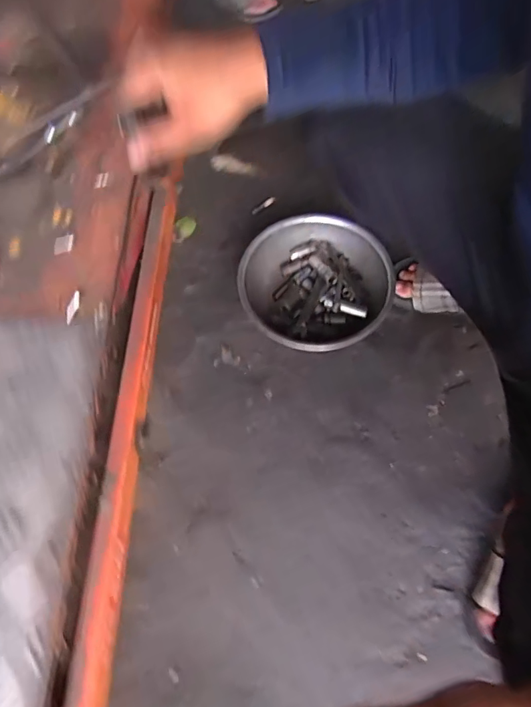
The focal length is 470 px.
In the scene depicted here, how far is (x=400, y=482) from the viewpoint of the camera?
754 millimetres

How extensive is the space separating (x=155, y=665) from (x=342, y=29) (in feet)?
2.612

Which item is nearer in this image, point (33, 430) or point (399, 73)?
point (33, 430)

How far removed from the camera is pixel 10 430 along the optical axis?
0.370 metres

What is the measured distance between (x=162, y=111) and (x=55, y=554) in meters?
0.349

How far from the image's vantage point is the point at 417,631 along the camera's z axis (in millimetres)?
675

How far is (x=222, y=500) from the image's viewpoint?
75.8cm

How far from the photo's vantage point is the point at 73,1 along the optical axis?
0.580 meters

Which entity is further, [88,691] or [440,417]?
[440,417]

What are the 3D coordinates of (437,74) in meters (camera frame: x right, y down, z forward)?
(0.163, -0.265, 0.442)

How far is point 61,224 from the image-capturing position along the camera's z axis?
45.3cm

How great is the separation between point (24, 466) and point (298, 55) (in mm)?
407

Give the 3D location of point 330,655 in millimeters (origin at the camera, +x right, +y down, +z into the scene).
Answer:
(93, 435, 671)

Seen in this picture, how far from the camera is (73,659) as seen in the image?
1.939 feet

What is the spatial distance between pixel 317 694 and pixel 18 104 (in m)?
0.835

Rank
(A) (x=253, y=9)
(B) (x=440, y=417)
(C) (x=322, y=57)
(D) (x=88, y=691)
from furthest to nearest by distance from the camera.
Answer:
1. (A) (x=253, y=9)
2. (B) (x=440, y=417)
3. (D) (x=88, y=691)
4. (C) (x=322, y=57)

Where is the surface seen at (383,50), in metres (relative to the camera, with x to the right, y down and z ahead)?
(0.106, -0.273, 0.420)

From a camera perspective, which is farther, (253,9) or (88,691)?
(253,9)

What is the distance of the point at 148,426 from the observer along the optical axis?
2.618ft

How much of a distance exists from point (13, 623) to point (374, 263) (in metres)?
0.735

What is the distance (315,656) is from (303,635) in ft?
0.097

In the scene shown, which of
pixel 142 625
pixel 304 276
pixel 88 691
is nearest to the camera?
pixel 88 691

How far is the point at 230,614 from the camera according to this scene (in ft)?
2.276
